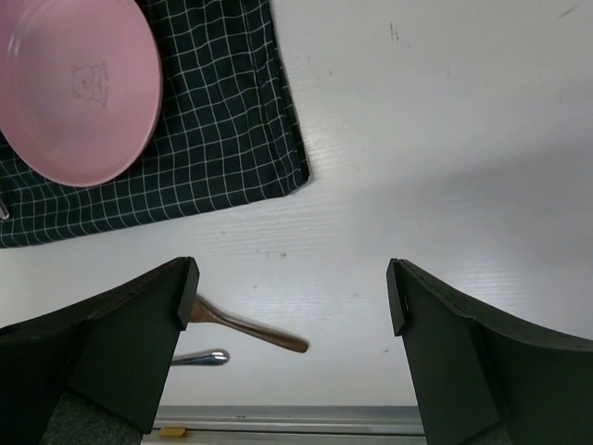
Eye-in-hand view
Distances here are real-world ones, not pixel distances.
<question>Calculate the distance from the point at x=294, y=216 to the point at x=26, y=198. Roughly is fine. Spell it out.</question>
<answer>thirty-one centimetres</answer>
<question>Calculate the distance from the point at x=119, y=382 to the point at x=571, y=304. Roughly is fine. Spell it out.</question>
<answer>thirty-four centimetres</answer>
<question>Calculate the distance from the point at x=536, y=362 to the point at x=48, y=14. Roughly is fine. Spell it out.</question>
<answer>forty-six centimetres</answer>
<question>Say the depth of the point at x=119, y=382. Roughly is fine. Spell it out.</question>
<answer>nine centimetres</answer>
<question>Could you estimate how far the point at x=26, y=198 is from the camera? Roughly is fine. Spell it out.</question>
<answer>forty centimetres</answer>
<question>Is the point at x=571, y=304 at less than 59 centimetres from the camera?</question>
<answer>yes</answer>
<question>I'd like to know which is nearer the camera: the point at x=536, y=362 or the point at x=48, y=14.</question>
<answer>the point at x=536, y=362</answer>
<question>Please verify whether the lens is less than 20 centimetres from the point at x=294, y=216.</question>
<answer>no</answer>
